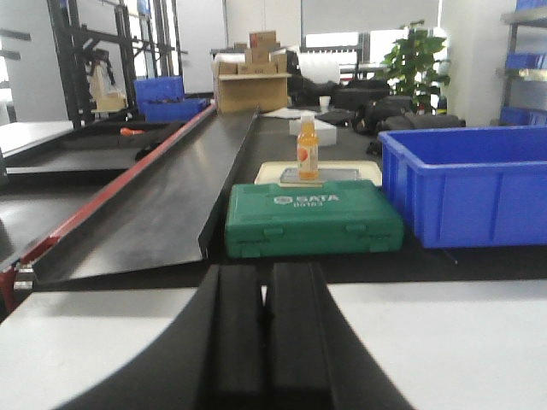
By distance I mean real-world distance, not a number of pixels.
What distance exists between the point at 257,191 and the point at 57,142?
1.953 m

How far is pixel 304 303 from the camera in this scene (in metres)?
0.092

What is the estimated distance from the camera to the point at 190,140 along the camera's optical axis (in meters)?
1.892

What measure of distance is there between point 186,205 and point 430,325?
0.612 meters

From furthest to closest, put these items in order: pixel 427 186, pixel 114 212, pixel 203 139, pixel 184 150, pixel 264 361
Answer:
pixel 203 139
pixel 184 150
pixel 114 212
pixel 427 186
pixel 264 361

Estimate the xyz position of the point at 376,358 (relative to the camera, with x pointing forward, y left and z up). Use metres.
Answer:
(0.601, -0.156, -0.245)

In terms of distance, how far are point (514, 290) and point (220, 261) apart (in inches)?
20.94

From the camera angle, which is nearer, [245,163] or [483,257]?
[483,257]

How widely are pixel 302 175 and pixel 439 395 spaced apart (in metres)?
0.811

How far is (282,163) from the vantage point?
144.5 centimetres

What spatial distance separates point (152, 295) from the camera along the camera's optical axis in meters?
0.783

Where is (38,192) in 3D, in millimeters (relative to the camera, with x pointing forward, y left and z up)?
(1657, 889, -29)

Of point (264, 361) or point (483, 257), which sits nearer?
point (264, 361)

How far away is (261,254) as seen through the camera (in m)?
0.813

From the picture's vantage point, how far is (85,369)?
1.994ft

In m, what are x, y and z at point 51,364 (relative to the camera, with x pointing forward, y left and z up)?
(0.621, 0.314, -0.263)

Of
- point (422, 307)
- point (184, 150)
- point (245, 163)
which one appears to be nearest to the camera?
point (422, 307)

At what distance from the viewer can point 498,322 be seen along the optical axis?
2.199 ft

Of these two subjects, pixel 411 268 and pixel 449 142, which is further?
pixel 449 142

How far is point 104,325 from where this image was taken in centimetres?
70.5

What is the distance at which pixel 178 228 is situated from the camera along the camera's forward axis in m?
0.886

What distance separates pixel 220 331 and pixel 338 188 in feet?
2.960

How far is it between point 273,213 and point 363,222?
0.587 feet
